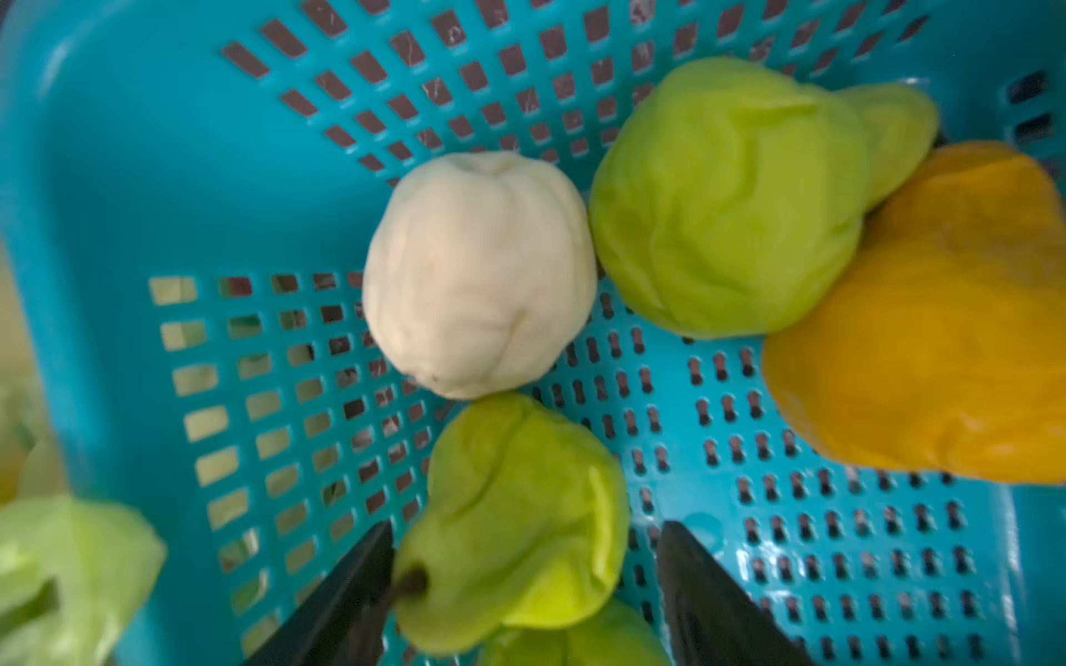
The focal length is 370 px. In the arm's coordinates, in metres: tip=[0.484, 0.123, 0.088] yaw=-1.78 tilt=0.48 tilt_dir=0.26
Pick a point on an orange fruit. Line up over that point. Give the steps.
Orange fruit: at (934, 322)
Going straight down, the gripper lands at: (526, 541)
Error right in the picture ≈ 0.085 m
Error up in the picture ≈ 0.054 m
Picture right, in the arm's axes = (cos(yaw), sin(yaw)) = (cos(-1.78), sin(-1.78)) = (-0.208, -0.978)
Picture up, in the arm's axes = (-sin(yaw), cos(yaw)) = (0.978, -0.208)
Move = error right × picture right + error up × picture up = 0.085 × (-0.208, -0.978) + 0.054 × (0.978, -0.208) = (0.035, -0.094) m
New position = tip + move = (0.484, 0.123) + (0.035, -0.094) = (0.519, 0.029) m
Length of the move = √(0.035² + (-0.094)²) = 0.100 m
Lined up before the move (within 0.02 m)? 0.100 ≥ 0.02, so no
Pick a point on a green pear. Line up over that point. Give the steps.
Green pear: at (512, 495)
Going straight down, the gripper lands at: (526, 541)
Error right in the picture ≈ -0.005 m
Error up in the picture ≈ 0.009 m
Picture right, in the arm's axes = (cos(yaw), sin(yaw)) = (cos(-1.78), sin(-1.78)) = (-0.208, -0.978)
Picture up, in the arm's axes = (-sin(yaw), cos(yaw)) = (0.978, -0.208)
Move = error right × picture right + error up × picture up = -0.005 × (-0.208, -0.978) + 0.009 × (0.978, -0.208) = (0.010, 0.003) m
New position = tip + move = (0.484, 0.123) + (0.010, 0.003) = (0.494, 0.126) m
Length of the move = √(0.010² + 0.003²) = 0.010 m
Lined up before the move (within 0.02 m)? 0.010 < 0.02, so yes
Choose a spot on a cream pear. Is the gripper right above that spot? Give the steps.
Cream pear: at (478, 276)
Going straight down, the gripper lands at: (526, 541)
Error right in the picture ≈ -0.011 m
Error up in the picture ≈ 0.062 m
Picture right, in the arm's axes = (cos(yaw), sin(yaw)) = (cos(-1.78), sin(-1.78)) = (-0.208, -0.978)
Picture up, in the arm's axes = (-sin(yaw), cos(yaw)) = (0.978, -0.208)
Move = error right × picture right + error up × picture up = -0.011 × (-0.208, -0.978) + 0.062 × (0.978, -0.208) = (0.063, -0.002) m
New position = tip + move = (0.484, 0.123) + (0.063, -0.002) = (0.547, 0.121) m
Length of the move = √(0.063² + (-0.002)²) = 0.063 m
Lined up (within 0.02 m)? 0.063 ≥ 0.02, so no
